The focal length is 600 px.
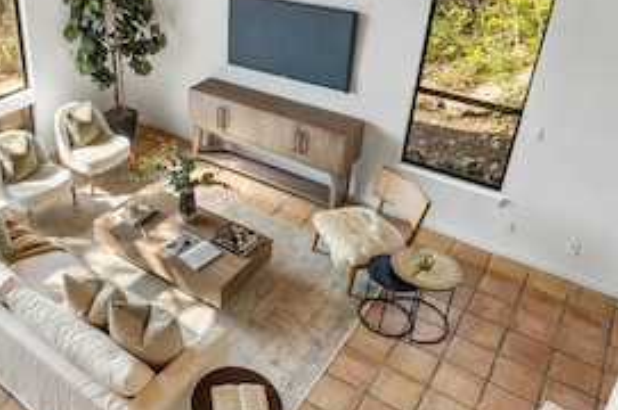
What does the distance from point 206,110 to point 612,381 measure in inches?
155

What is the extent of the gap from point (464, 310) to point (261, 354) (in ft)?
5.54

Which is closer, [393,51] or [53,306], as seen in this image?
[53,306]

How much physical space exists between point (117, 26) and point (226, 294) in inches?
130

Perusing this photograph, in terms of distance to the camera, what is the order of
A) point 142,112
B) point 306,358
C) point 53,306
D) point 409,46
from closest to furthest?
point 53,306 → point 306,358 → point 409,46 → point 142,112

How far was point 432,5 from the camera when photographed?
516cm

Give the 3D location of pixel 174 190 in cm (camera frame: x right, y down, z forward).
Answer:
(-115, -13, 498)

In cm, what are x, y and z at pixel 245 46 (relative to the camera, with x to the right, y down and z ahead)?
(-67, -163, 606)

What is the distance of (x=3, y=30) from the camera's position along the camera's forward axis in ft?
18.0

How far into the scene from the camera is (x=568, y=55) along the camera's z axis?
496 centimetres

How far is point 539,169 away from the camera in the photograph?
17.9 ft

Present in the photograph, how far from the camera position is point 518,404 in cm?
455

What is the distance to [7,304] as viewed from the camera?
11.6 ft

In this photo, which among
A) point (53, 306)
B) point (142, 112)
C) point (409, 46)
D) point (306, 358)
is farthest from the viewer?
point (142, 112)

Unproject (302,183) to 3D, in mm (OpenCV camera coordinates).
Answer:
(-126, -249, 6394)

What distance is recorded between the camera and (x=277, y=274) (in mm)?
5238

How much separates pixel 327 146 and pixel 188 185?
57.4 inches

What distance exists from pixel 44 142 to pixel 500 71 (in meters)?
4.66

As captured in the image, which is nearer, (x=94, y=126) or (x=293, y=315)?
(x=293, y=315)

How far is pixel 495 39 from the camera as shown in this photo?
5.21 metres

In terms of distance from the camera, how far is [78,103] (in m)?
6.05

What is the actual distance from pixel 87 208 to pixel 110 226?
96cm

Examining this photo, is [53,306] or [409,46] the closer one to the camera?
[53,306]
